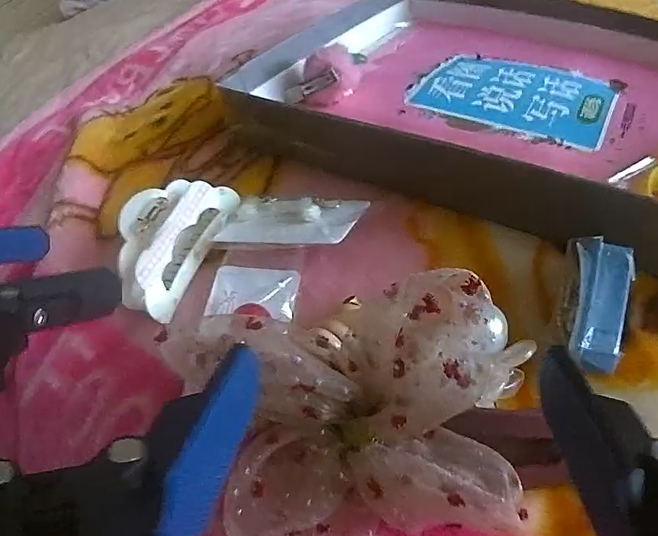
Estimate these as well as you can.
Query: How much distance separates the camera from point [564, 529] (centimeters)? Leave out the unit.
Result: 12.8
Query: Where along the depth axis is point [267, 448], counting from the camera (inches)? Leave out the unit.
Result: 5.5
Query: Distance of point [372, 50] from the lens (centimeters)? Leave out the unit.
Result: 35.2
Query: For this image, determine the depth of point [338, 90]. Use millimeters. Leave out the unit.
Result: 285
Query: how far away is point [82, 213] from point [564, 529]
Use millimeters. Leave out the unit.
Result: 293
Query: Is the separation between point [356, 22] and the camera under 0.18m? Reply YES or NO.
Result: NO
